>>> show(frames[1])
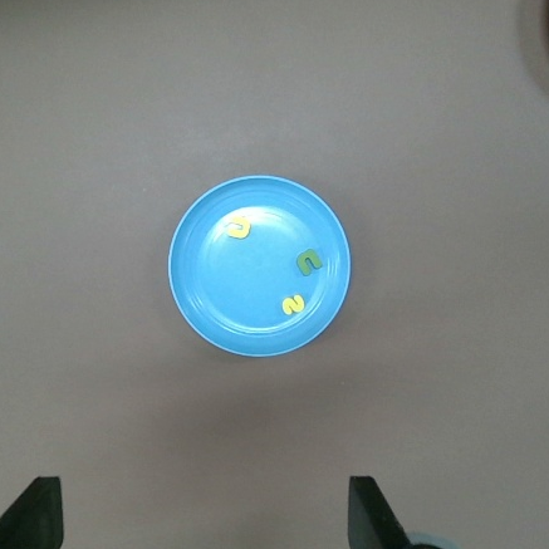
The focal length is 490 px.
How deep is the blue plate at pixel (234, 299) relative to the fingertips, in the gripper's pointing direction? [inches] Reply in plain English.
Ignoring sideways offset, the blue plate at pixel (234, 299) is ahead of the fingertips along the gripper's axis by 15.6 in.
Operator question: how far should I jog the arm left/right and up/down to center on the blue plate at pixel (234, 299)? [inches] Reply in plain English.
Lining up the fingers on the blue plate at pixel (234, 299) means moving them 0.2 in right and 1.3 in up.
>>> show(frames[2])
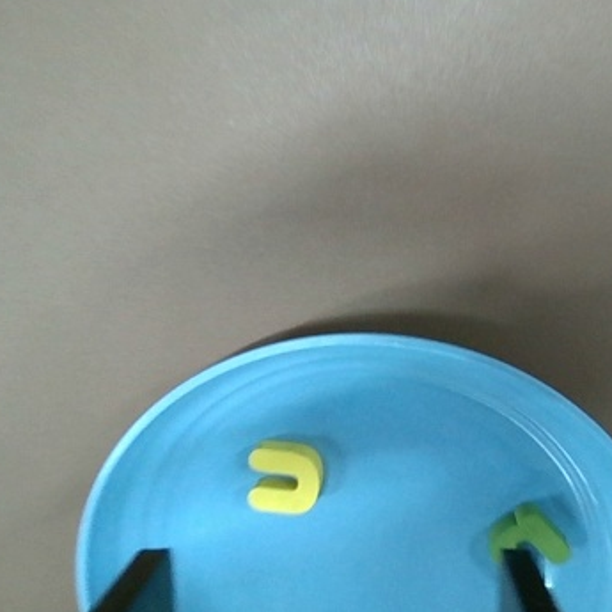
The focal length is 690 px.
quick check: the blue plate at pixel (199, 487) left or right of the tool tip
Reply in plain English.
Compared with the jaws, the blue plate at pixel (199, 487) is off to the left.
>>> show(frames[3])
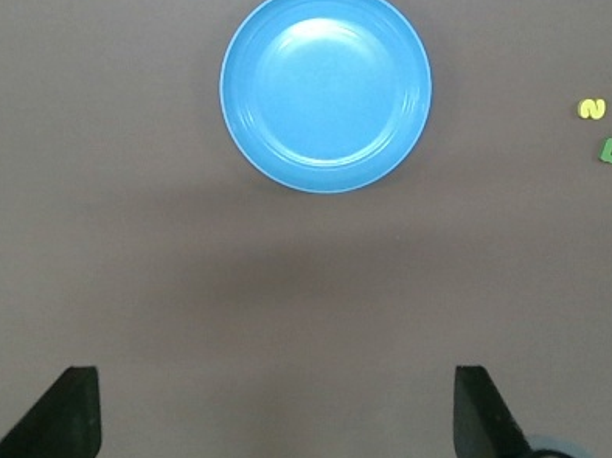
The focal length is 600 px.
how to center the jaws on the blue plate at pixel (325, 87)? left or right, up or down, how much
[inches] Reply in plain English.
Before approaching the blue plate at pixel (325, 87), the arm must first move 0.7 in right and 3.4 in up.
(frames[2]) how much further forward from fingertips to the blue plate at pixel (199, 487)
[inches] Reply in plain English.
Moving straight along its axis, the tool tip reaches the level of the blue plate at pixel (199, 487) after 2.9 in.
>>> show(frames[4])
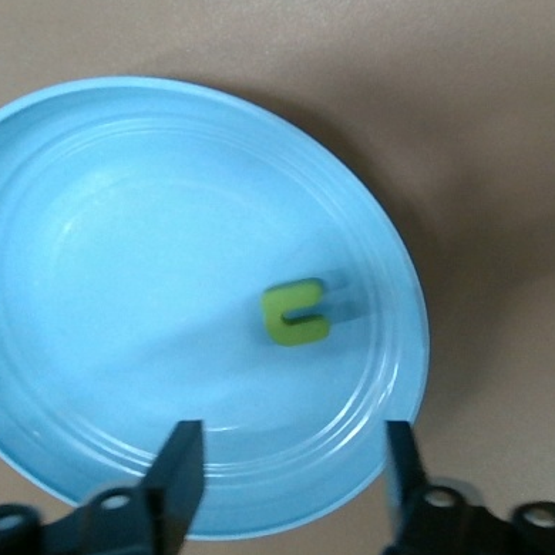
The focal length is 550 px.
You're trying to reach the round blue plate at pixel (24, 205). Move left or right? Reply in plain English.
With respect to the fingers, the round blue plate at pixel (24, 205) is located on the left.
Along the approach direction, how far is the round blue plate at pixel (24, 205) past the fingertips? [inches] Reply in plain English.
Only counting the approach direction, the round blue plate at pixel (24, 205) is forward of the fingertip plane by 2.2 in.
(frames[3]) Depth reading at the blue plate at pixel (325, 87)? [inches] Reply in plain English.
In camera coordinates, the blue plate at pixel (325, 87) has a depth of 23.0 in.
